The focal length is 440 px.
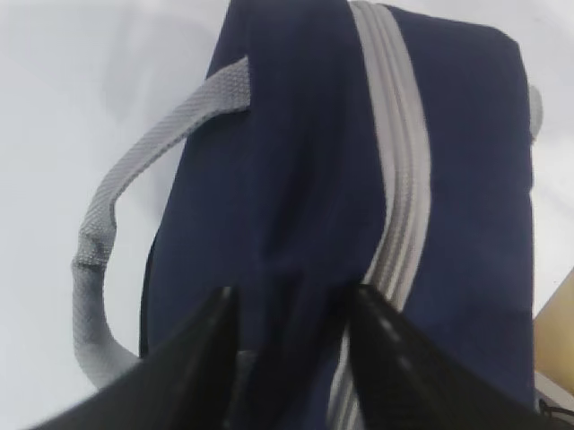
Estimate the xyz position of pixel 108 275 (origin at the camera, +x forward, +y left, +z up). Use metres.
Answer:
(0.328, 0.132, -0.056)

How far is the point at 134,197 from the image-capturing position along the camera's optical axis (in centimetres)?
33.9

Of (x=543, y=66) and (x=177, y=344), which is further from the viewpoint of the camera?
(x=543, y=66)

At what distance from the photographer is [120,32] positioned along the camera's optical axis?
352mm

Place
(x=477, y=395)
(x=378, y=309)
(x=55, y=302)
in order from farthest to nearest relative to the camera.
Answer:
(x=55, y=302) > (x=378, y=309) > (x=477, y=395)

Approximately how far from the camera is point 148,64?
352 mm

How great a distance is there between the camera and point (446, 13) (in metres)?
0.40

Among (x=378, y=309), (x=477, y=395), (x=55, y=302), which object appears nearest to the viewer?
(x=477, y=395)

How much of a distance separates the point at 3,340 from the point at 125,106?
190mm

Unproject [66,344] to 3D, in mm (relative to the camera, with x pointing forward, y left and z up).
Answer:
(317, 157, -103)

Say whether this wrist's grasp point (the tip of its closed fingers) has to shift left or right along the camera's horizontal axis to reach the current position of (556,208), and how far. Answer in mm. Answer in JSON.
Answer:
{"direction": "right", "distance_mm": 235}

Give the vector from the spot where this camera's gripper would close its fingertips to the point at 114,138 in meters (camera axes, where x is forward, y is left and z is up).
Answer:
(0.221, 0.135, 0.079)

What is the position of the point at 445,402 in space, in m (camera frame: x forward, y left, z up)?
(0.067, -0.024, -0.031)

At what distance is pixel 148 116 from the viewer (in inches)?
13.65

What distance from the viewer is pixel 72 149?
1.101 ft

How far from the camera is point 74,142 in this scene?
13.25 inches

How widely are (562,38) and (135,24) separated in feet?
1.26

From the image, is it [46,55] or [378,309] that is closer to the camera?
[378,309]

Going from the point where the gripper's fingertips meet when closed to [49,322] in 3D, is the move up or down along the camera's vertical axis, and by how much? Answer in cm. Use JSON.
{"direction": "down", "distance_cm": 5.5}

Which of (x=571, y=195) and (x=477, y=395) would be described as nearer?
(x=477, y=395)

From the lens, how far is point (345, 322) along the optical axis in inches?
4.69

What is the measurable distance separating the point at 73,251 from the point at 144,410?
0.969 feet

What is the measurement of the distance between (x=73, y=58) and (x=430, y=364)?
35.5 centimetres

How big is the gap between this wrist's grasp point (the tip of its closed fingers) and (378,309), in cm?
2.8

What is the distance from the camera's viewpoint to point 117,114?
34.4 cm

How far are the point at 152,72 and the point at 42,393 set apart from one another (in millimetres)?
249
